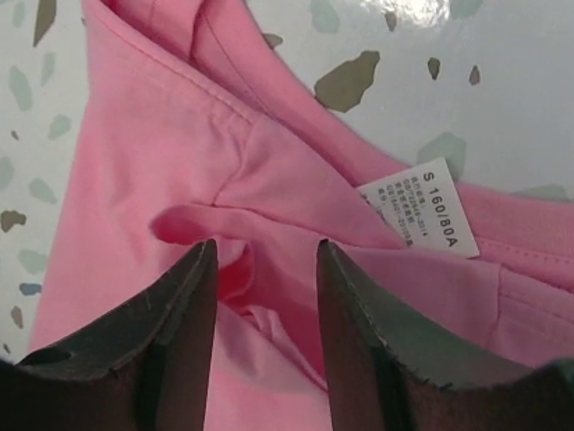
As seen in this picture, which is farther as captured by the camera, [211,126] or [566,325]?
[211,126]

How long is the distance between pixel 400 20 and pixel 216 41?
2.46 inches

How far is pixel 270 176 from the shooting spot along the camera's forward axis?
178 millimetres

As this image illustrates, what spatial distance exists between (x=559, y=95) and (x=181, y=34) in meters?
0.119

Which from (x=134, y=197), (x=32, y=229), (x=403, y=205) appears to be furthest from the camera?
(x=32, y=229)

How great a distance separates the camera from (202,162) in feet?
0.603

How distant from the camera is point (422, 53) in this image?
0.528 ft

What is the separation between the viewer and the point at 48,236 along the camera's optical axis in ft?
0.809

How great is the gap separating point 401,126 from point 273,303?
72 millimetres

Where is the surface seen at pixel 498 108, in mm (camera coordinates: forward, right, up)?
(155, 60, 30)

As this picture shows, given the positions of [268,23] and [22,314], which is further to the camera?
[22,314]

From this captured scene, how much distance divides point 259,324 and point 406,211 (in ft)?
0.196

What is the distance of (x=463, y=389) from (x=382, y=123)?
0.134 m

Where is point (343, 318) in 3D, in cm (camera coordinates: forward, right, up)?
(9.4, 1.0, -1.7)

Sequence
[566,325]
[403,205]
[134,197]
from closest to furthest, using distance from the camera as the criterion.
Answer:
1. [566,325]
2. [403,205]
3. [134,197]

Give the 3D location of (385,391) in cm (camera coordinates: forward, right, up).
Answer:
(6.2, 1.1, -2.0)

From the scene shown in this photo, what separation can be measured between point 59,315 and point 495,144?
0.643 ft

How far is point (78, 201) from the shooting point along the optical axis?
0.229 meters

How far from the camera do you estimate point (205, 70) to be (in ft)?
0.614

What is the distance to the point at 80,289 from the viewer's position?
23.7 centimetres

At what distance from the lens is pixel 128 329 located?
86 mm

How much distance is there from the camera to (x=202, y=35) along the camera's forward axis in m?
0.186

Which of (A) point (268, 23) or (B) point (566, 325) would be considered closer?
(B) point (566, 325)
